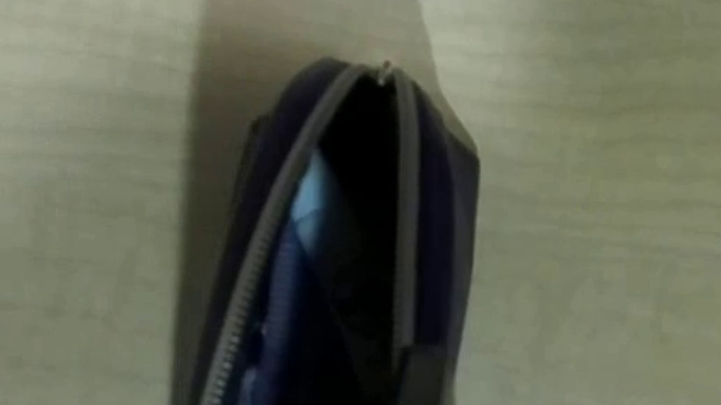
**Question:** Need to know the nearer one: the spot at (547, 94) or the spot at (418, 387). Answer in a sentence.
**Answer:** Between the spot at (547, 94) and the spot at (418, 387), the one closer to the camera is the spot at (418, 387).

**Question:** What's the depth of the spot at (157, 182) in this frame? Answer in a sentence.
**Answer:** The camera's distance to the spot at (157, 182) comes out to 284 mm.

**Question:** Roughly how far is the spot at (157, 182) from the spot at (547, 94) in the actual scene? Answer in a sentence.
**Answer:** A straight line from the spot at (157, 182) to the spot at (547, 94) would be 107 mm long.

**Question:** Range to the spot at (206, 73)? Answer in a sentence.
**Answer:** The camera sees the spot at (206, 73) at a depth of 283 mm.

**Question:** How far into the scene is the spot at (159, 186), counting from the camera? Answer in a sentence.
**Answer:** Along the camera's viewing axis, the spot at (159, 186) is 284 mm out.

